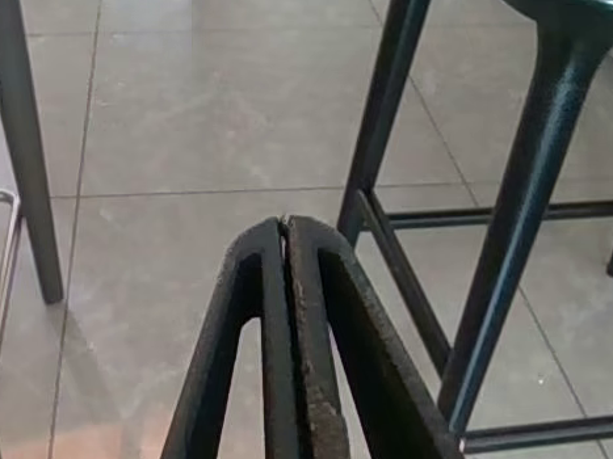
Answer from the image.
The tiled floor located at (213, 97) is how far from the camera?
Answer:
61.9 in
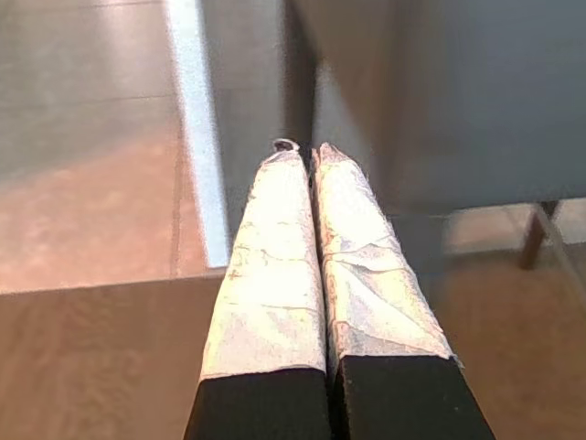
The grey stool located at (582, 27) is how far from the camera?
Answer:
10.2 in
